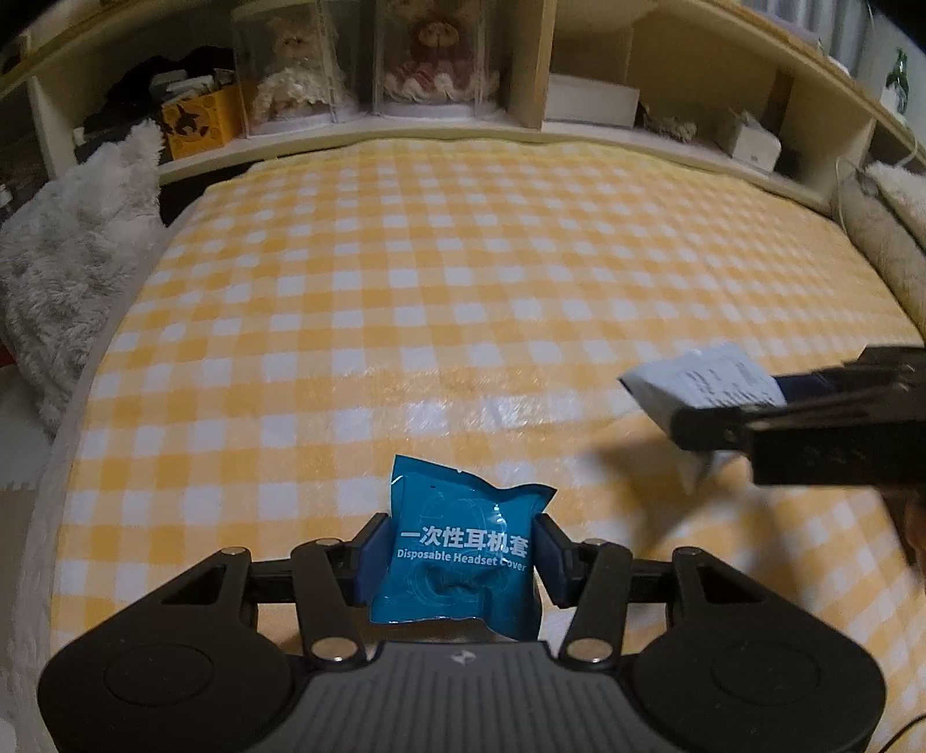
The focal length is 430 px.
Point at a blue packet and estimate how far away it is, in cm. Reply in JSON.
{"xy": [461, 560], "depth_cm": 13.5}
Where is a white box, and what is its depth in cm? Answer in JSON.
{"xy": [577, 100], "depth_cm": 49.4}
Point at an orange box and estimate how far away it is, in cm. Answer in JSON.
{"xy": [201, 124], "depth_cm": 40.7}
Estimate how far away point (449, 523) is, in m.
0.141
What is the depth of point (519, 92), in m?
0.454
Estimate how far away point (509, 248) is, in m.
0.325
